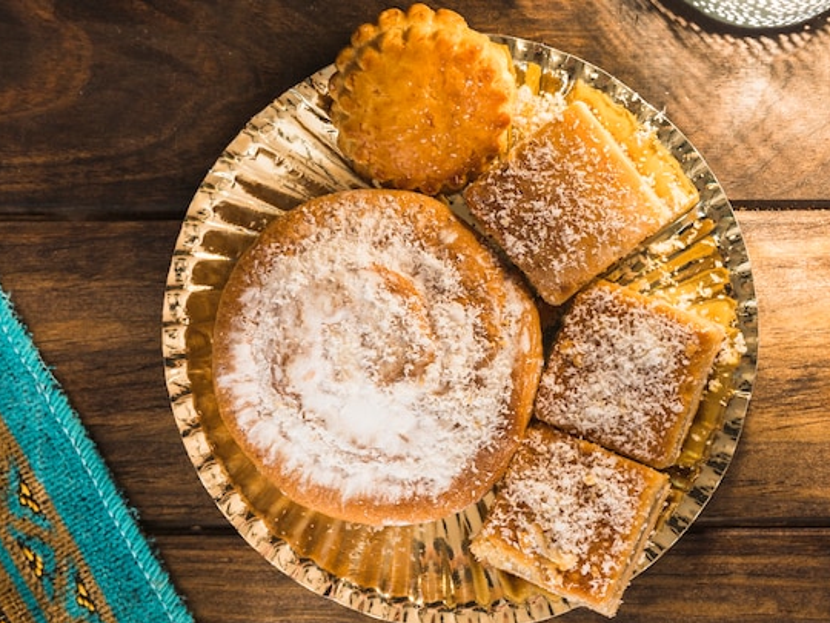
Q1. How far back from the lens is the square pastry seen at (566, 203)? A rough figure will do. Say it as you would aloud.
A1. Fifty centimetres.

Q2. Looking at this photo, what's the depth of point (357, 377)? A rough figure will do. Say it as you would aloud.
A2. Fifty-one centimetres.

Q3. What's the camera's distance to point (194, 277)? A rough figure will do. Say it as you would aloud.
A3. Fifty-three centimetres.

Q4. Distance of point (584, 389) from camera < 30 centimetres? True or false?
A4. False.

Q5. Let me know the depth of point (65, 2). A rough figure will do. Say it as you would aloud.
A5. Fifty-five centimetres.

